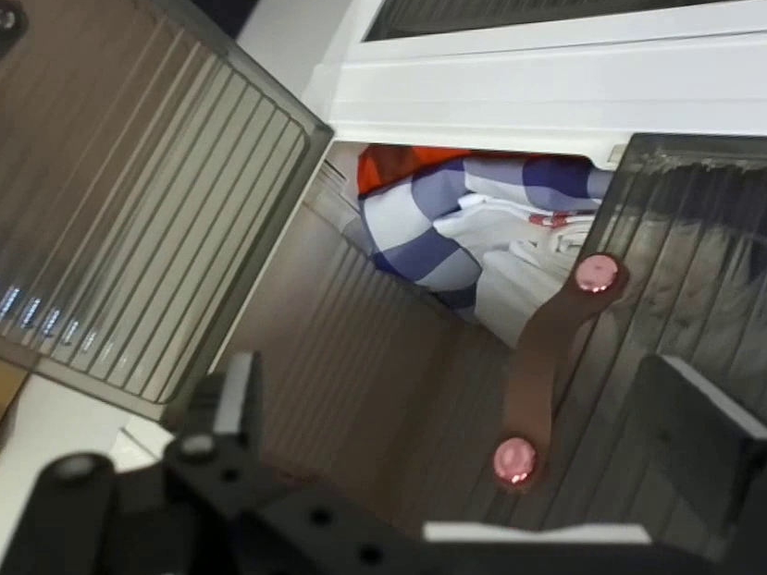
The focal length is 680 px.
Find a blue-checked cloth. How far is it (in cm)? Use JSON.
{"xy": [552, 185], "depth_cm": 36.3}
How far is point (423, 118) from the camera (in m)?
0.358
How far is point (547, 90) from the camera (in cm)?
31.0
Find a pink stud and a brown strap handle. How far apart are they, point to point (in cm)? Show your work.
Pink stud: pixel (515, 451), depth ≈ 24.3 cm
Brown strap handle: pixel (594, 287), depth ≈ 25.2 cm
Difference in the image plane ≈ 6.7 cm
Depth difference = 25.2 - 24.3 = 0.9 cm
Total distance = √(difference in the image plane² + depth difference²) = √(6.7² + 0.9²) = 6.8 cm
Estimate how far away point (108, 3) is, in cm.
33.7
